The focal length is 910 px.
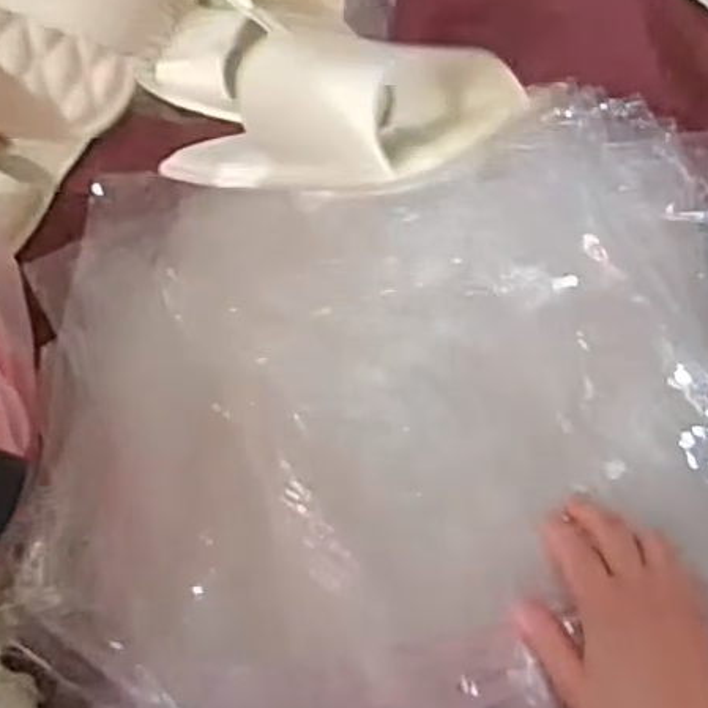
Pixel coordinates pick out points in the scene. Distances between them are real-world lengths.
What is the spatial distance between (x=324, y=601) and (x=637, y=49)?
1.909 feet

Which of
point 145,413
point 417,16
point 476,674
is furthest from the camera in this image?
point 417,16

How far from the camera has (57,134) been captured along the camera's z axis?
15.00 inches

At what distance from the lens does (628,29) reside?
82.8 cm

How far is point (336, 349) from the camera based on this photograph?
2.006 ft

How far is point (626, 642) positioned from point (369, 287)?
29.2cm

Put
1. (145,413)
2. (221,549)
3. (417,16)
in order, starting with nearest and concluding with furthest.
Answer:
(221,549)
(145,413)
(417,16)

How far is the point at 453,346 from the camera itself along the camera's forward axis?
2.007 feet

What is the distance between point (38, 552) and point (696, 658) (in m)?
0.39

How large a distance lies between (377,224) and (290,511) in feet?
0.75

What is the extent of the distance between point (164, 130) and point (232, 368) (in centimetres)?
30.3

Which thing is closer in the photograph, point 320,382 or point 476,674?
point 476,674

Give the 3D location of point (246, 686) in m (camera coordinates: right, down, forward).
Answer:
(-0.055, 0.180, 0.517)

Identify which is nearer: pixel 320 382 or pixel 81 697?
pixel 81 697

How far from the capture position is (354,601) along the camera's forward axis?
531 millimetres

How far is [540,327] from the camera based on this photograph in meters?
0.61

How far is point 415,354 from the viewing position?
1.998 ft

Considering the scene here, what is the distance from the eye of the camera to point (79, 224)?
789 millimetres

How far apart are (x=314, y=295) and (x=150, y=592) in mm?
213

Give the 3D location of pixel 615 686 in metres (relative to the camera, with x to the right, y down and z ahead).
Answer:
(0.135, 0.171, 0.460)

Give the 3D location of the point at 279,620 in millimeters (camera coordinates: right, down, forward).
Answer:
(-38, 149, 529)

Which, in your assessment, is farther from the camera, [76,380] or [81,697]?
[76,380]

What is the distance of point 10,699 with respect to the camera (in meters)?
0.53
